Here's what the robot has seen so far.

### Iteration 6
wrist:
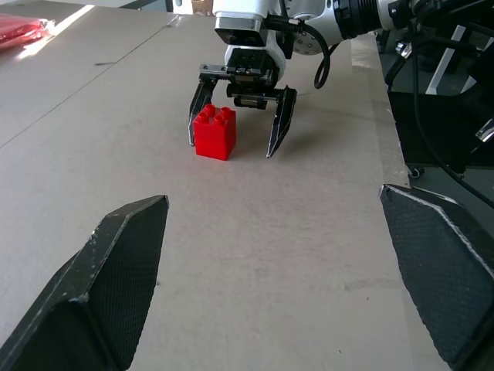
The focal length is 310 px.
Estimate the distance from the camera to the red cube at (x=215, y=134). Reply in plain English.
The picture puts the red cube at (x=215, y=134) at a depth of 272 millimeters.
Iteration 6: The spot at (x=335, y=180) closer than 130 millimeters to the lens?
No

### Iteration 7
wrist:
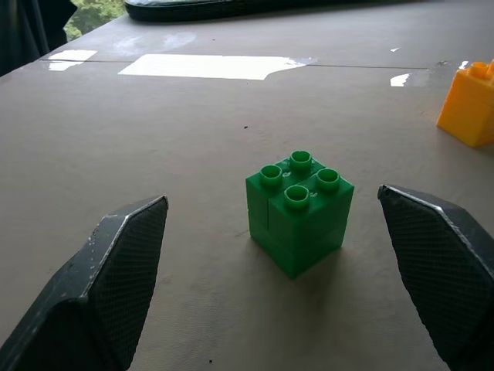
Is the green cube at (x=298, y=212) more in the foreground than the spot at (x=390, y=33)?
Yes
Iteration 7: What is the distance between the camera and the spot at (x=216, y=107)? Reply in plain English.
The spot at (x=216, y=107) has a depth from the camera of 257 millimeters.
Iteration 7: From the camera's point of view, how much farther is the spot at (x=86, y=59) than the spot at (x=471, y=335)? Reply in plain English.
Subtracting the depth of the spot at (x=471, y=335) from that of the spot at (x=86, y=59) gives 326 millimeters.

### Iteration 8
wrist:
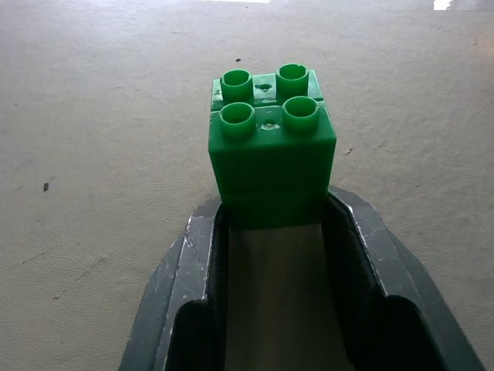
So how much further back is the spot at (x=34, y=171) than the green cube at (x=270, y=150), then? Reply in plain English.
The depth of the spot at (x=34, y=171) minus the depth of the green cube at (x=270, y=150) comes out to 50 millimeters.
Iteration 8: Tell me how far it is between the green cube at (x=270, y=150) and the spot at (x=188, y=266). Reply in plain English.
Measured in 3D, the distance from the green cube at (x=270, y=150) to the spot at (x=188, y=266) is 33 millimeters.

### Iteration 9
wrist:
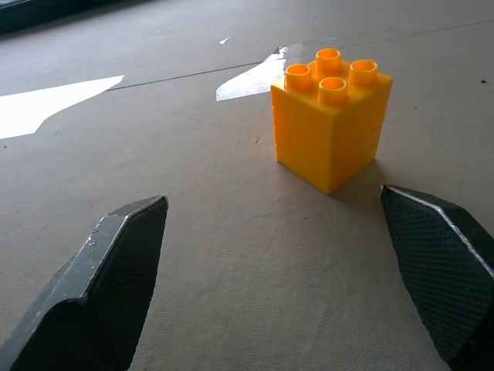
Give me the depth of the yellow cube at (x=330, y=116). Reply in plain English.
The yellow cube at (x=330, y=116) appears at a camera distance of 103 millimeters.
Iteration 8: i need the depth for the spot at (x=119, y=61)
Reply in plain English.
The scene depth at the spot at (x=119, y=61) is 183 millimeters.
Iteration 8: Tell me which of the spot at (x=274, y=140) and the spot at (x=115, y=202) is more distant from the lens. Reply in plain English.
Between the spot at (x=274, y=140) and the spot at (x=115, y=202), the more distant from the lens is the spot at (x=115, y=202).
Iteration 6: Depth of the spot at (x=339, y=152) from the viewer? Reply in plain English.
The scene depth at the spot at (x=339, y=152) is 297 millimeters.
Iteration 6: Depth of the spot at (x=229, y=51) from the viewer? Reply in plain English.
From the look of it, the spot at (x=229, y=51) is 287 millimeters from the camera.
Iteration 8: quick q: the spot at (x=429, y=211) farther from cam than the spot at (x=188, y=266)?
Yes
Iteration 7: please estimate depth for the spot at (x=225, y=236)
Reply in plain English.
The z-distance from the camera to the spot at (x=225, y=236) is 147 millimeters.
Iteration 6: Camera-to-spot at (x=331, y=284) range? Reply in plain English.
The camera is separated from the spot at (x=331, y=284) by 195 millimeters.
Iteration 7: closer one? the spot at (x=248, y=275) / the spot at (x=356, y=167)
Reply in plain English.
Looking at the spot at (x=248, y=275) and the spot at (x=356, y=167), the camera sits closer to the spot at (x=248, y=275).
